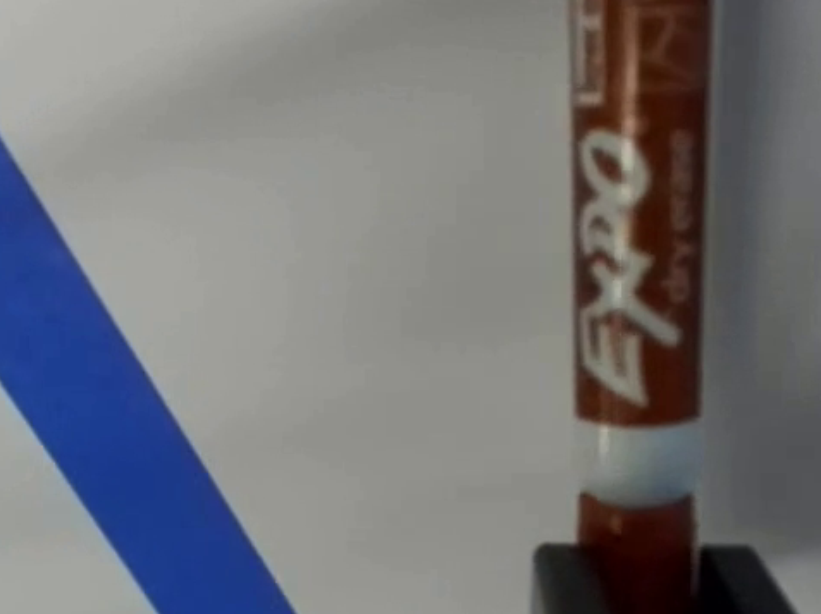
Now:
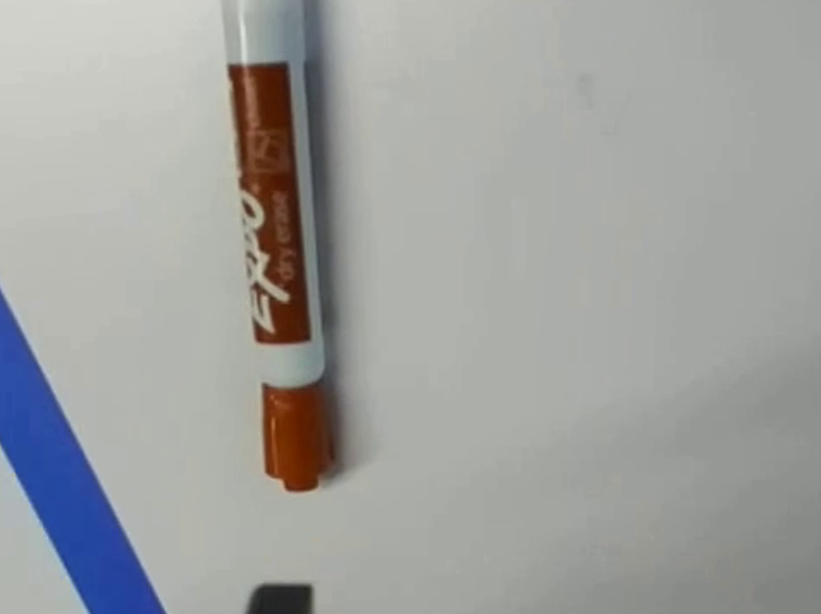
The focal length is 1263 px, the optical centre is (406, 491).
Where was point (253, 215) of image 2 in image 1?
[622, 180]
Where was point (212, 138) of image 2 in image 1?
[512, 45]
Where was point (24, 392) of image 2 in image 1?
[147, 470]
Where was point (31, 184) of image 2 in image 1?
[160, 137]
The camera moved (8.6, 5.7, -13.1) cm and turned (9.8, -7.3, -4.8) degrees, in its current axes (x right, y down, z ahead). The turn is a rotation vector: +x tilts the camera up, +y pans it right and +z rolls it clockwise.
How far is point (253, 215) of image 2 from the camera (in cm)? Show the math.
Same point in image 1: (622, 180)
Lens distortion: small
Without the rotation = (622, 180) rotated by (-9.8, 7.3, 4.8) degrees = (801, 422)
Disparity in x = 801 - 253 = 548 px
Pixels from centre = 801 - 406 = 395 px
Depth = (focal length * move right - pixels from centre * move ahead) / disparity = (1263 * 8.6 - 395 * (-13.1)) / 548 = (10861.8 - (-5174.5)) / 548 = 16036.3 / 548 = 29.3 cm
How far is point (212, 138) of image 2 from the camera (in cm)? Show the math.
Same point in image 1: (512, 45)
Lens distortion: small
Without the rotation = (512, 45) rotated by (-9.8, 7.3, 4.8) degrees = (696, 286)
Disparity in x = 696 - 212 = 484 px
Pixels from centre = 696 - 406 = 290 px
Depth = (focal length * move right - pixels from centre * move ahead) / disparity = (1263 * 8.6 - 290 * (-13.1)) / 484 = (10861.8 - (-3799)) / 484 = 14660.8 / 484 = 30.3 cm
